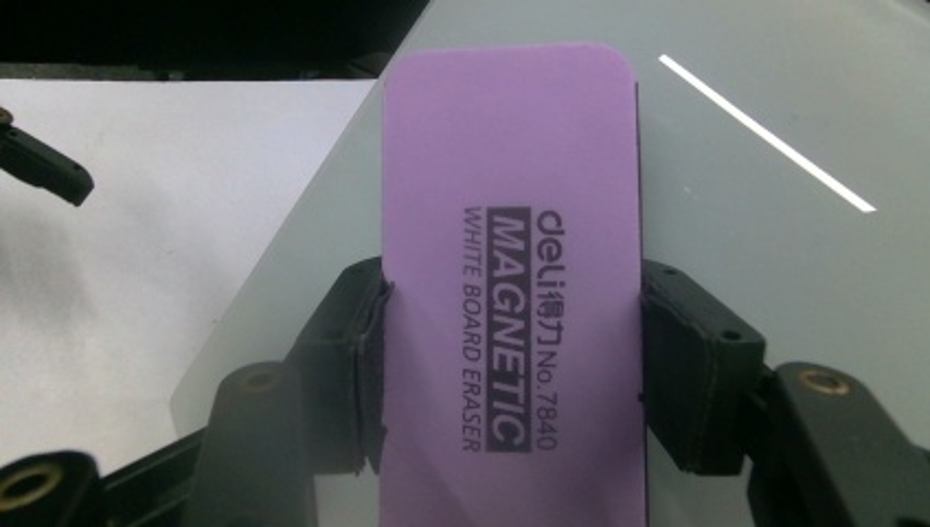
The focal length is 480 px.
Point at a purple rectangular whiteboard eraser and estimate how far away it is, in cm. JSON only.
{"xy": [514, 449], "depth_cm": 8.7}
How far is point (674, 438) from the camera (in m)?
0.077
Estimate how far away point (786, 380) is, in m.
0.064
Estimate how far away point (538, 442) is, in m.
0.087
